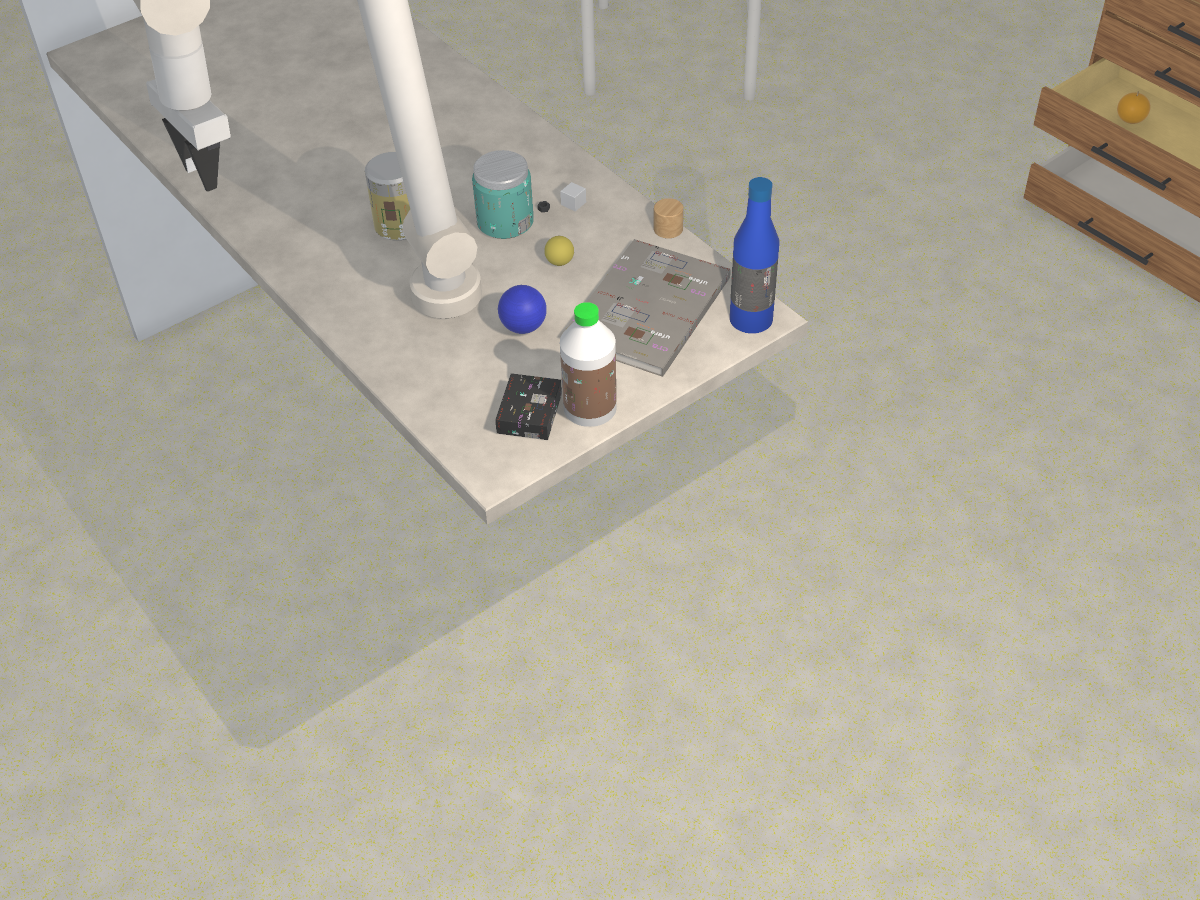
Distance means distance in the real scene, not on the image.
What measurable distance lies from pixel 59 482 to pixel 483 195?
3.762 feet

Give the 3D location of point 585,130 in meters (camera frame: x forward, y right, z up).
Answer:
(3.516, -0.034, 0.743)

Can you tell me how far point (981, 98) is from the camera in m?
3.566

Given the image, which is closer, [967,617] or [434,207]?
[434,207]

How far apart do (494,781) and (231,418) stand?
0.965 m

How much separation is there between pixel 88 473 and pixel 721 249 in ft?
4.464

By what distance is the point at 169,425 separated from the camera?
290.7cm

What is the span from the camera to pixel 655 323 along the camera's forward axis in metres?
2.063

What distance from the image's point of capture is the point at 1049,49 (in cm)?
369.7

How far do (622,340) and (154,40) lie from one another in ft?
2.341

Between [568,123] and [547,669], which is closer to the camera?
[547,669]

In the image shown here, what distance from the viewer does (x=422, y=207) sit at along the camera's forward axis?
1.977 m

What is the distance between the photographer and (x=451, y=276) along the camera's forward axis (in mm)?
2056

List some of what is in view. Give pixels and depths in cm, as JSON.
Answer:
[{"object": "ball", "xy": [559, 250], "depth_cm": 214.1}, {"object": "jar", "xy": [502, 194], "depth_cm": 214.9}]

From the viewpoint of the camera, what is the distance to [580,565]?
2656 millimetres

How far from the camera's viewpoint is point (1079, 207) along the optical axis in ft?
10.453

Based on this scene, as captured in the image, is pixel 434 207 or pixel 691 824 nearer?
pixel 434 207

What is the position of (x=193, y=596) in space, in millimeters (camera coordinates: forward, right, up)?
(2629, -707, -255)
